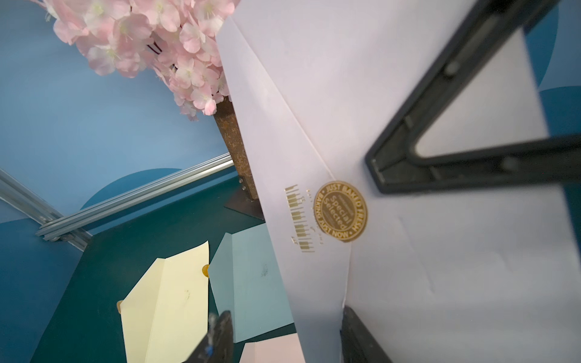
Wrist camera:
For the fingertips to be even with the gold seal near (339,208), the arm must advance 0.01 metres.
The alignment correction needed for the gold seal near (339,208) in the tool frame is 0.02 metres to the right and 0.05 metres up.
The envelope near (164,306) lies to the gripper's left.
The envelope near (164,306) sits 0.39 metres from the camera.
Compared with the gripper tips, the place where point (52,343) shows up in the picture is lower.
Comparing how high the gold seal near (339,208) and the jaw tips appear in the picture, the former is higher.
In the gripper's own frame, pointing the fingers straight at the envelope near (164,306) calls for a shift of 0.24 metres to the left and 0.26 metres down.
